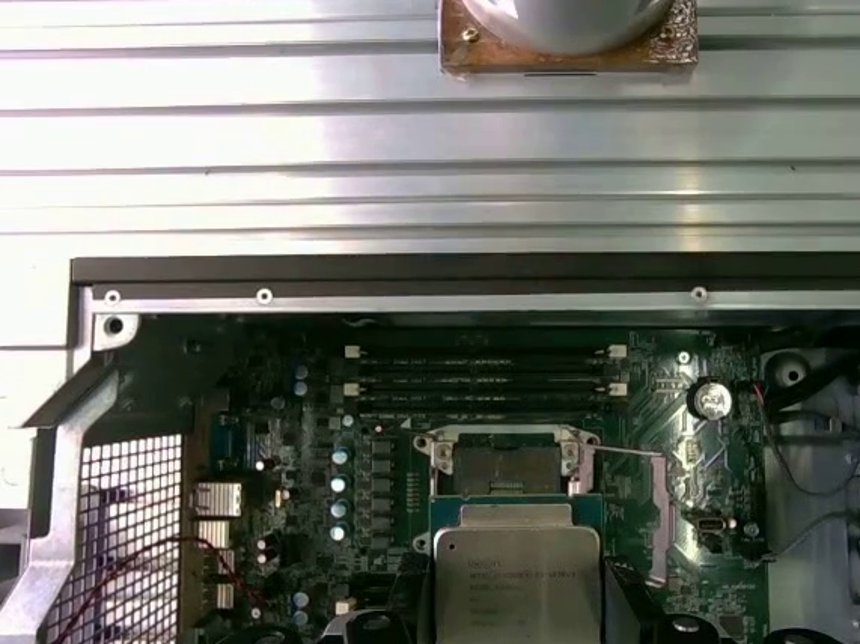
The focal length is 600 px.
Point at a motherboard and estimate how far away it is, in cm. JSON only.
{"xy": [359, 432], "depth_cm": 33.3}
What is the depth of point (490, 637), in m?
0.145
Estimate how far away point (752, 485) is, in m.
0.328
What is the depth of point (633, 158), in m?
0.363
